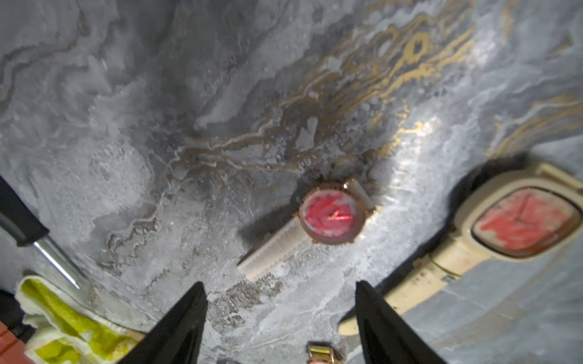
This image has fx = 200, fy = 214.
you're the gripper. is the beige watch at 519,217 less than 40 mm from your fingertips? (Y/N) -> N
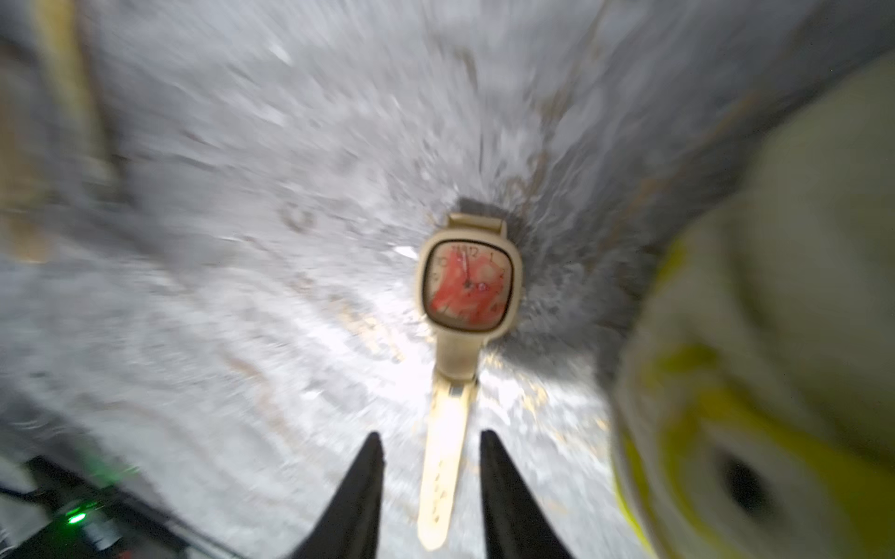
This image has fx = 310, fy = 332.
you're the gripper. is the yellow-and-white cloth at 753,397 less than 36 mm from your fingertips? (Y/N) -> N
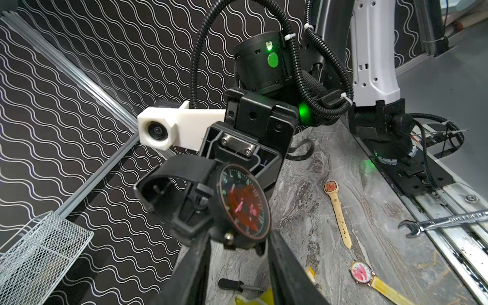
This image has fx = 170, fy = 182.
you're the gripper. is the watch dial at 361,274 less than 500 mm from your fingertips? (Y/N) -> Y
